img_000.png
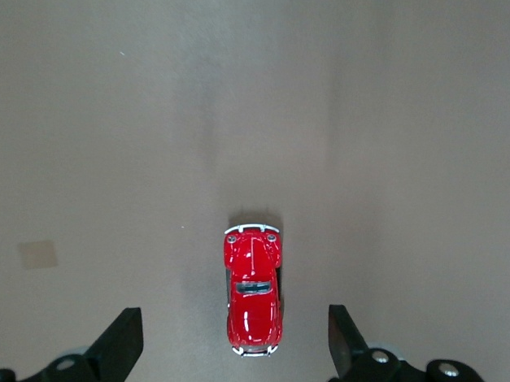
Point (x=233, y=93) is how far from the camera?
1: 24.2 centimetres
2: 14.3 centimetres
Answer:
1: 24.2 centimetres
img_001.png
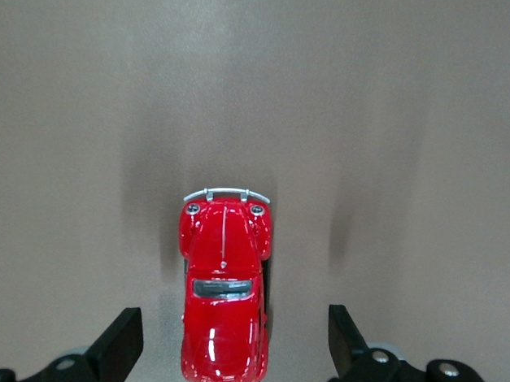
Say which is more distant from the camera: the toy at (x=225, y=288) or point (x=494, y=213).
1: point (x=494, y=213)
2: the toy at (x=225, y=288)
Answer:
1: point (x=494, y=213)
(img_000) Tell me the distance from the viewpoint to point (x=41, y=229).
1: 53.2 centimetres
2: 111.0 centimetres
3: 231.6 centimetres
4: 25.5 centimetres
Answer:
4: 25.5 centimetres
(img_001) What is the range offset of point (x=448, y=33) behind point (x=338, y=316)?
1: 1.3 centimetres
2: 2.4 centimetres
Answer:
2: 2.4 centimetres
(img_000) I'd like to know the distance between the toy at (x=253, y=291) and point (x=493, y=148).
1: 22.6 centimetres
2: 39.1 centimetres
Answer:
1: 22.6 centimetres
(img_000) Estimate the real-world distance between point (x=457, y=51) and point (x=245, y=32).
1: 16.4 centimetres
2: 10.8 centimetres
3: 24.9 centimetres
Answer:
1: 16.4 centimetres
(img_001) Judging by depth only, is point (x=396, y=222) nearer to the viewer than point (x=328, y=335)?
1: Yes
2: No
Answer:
2: No
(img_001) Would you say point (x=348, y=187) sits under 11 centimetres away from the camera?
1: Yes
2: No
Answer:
2: No
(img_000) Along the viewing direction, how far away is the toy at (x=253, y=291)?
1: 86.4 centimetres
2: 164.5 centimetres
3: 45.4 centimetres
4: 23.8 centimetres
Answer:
4: 23.8 centimetres
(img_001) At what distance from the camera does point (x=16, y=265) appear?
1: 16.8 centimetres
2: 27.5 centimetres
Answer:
1: 16.8 centimetres
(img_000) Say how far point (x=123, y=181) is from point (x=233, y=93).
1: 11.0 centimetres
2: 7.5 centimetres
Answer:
1: 11.0 centimetres
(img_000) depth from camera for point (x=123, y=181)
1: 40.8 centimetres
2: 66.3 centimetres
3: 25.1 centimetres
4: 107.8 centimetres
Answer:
3: 25.1 centimetres
